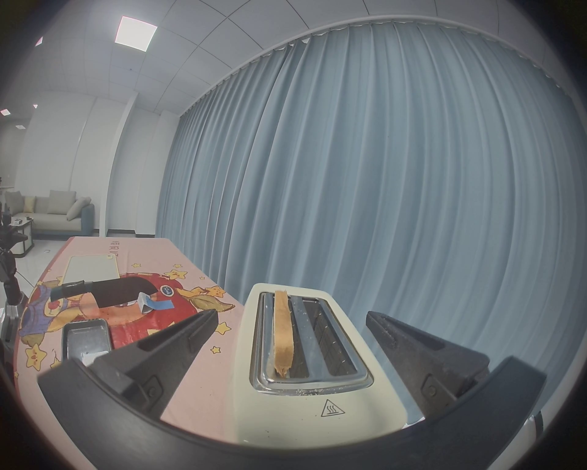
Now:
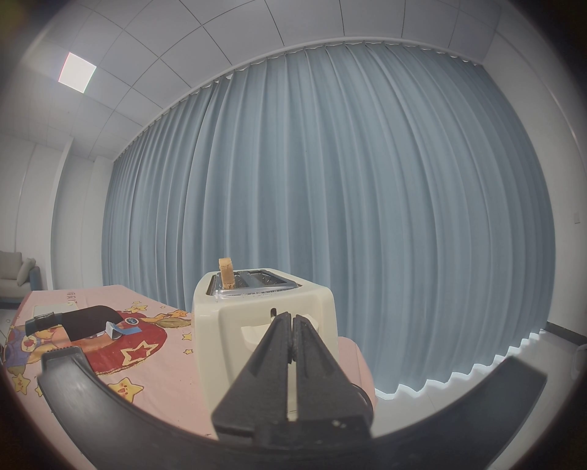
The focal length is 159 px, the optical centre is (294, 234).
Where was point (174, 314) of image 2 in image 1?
[211, 290]
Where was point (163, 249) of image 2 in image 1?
[217, 209]
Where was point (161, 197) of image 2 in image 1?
[223, 158]
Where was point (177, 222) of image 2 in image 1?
[235, 186]
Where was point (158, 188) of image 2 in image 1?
[221, 149]
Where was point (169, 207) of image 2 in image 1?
[229, 170]
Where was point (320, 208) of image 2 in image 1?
[392, 209]
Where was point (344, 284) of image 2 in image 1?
[391, 300]
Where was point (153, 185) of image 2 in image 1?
[216, 145]
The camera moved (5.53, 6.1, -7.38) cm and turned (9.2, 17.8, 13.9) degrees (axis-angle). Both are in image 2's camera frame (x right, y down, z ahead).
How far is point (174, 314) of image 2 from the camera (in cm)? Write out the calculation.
Match in image 1: (211, 290)
Lens distortion: too large to triangulate
Depth ~ 39.8 cm
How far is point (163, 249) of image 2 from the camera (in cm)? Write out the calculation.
Match in image 1: (217, 209)
Lens distortion: too large to triangulate
Depth ~ 115.9 cm
